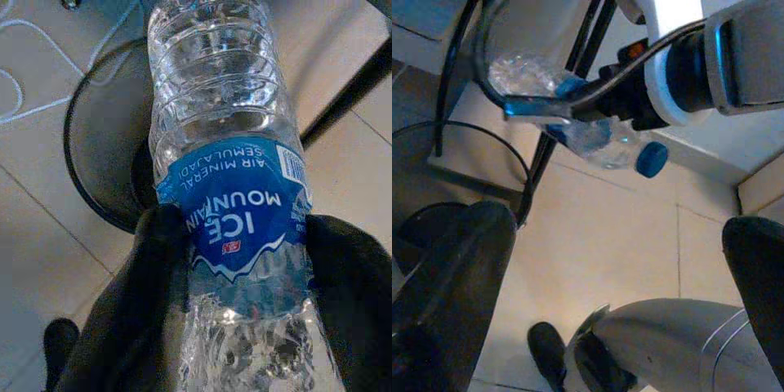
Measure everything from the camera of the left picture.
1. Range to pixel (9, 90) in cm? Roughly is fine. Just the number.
70
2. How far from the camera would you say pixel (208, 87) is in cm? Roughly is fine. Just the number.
12
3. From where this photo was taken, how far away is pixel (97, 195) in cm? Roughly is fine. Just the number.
44
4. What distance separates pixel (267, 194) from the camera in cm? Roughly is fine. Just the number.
9
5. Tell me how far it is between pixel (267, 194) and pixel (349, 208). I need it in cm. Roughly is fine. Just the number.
64
